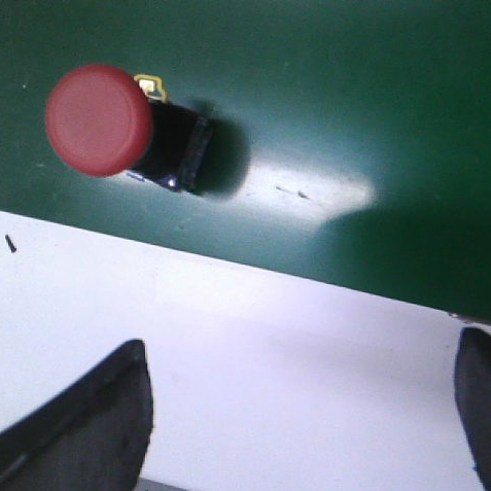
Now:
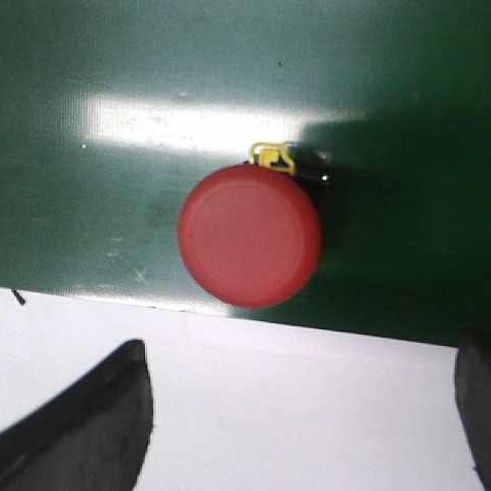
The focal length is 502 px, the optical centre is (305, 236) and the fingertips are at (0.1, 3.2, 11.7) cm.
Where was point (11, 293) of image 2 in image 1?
[5, 242]
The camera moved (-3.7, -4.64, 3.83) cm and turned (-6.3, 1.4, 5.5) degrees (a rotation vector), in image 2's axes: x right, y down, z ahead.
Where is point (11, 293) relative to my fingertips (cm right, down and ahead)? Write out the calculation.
Match in image 1: (5, 242)
Lens distortion: small
Corrected for the turn = (5, 242) rotated by (6.3, -1.4, -5.5) degrees = (-13, 216)
Shift in y = 216 - 293 = -77 px
Pixels from centre = 216 - 236 = -20 px
Depth = (focal length · move down - pixels from centre · move ahead) / shift = (502 · (-4.64) - (-20) · 3.83) / (-77) = (-2329.28 - (-76.6)) / (-77) = -2252.68 / (-77) = 29.3 cm
Right of the camera ≈ -17.0 cm
Down from the camera ≈ 3.3 cm
From the fingertips = (right, down, depth) - fingertips = (-17.0, 3.3, 29.3) - (0.1, 3.2, 11.7) = (-17.1, 0.1, 17.6) cm
Between the fingers? no
